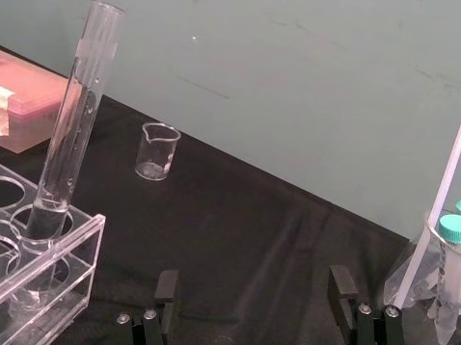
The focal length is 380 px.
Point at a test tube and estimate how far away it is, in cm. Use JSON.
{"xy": [96, 48], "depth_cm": 19.1}
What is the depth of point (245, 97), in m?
0.76
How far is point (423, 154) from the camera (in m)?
0.69
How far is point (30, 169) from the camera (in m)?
0.35
